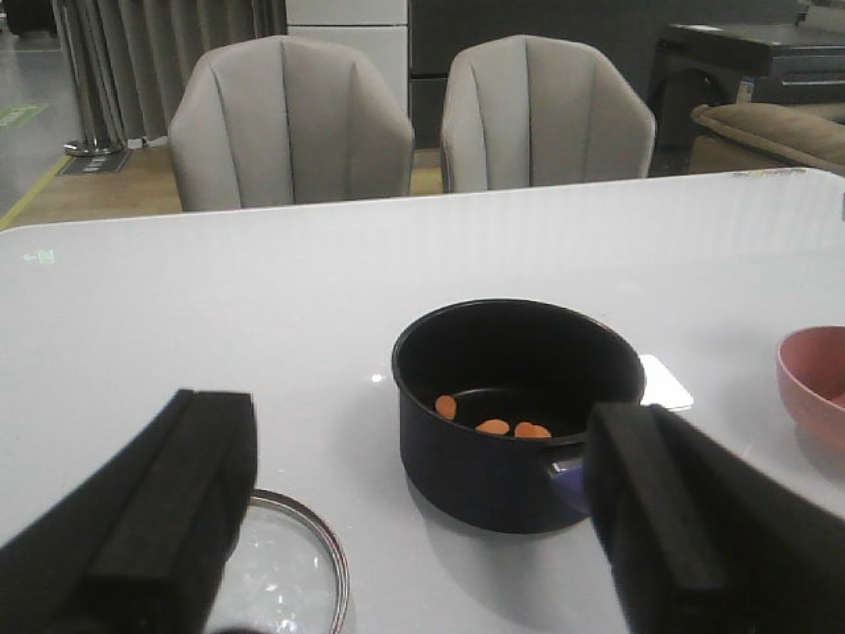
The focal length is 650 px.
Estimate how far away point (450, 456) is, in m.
0.40
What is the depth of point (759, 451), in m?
0.49
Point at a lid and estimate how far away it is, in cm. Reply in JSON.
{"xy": [285, 575], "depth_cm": 39.6}
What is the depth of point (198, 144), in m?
1.27
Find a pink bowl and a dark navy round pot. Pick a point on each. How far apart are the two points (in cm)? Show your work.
Pink bowl: pixel (811, 355), depth ≈ 53.3 cm
Dark navy round pot: pixel (515, 359), depth ≈ 53.5 cm
Difference in the image plane ≈ 24.0 cm
Depth difference = 53.5 - 53.3 = 0.2 cm
Distance = √(difference in the image plane² + depth difference²) = √(24.0² + 0.2²) = 24.0 cm
